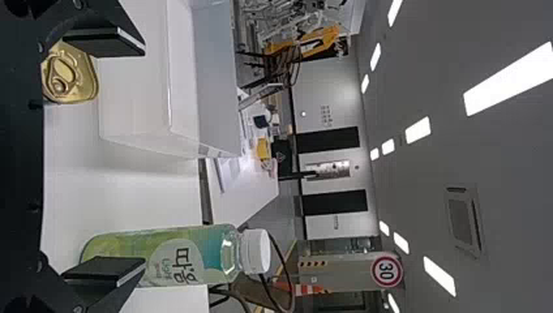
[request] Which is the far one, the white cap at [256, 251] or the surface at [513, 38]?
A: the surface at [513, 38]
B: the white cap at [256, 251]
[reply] A
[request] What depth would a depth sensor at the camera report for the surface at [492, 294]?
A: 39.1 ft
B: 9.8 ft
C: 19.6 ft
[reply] B
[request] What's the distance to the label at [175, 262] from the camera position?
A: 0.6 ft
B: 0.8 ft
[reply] B
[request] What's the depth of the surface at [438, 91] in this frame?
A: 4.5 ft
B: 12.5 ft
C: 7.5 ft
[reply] B
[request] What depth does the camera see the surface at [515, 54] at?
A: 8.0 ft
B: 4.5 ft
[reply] A
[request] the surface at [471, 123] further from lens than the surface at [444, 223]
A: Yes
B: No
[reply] B
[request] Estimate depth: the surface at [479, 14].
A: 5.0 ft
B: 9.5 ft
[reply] B
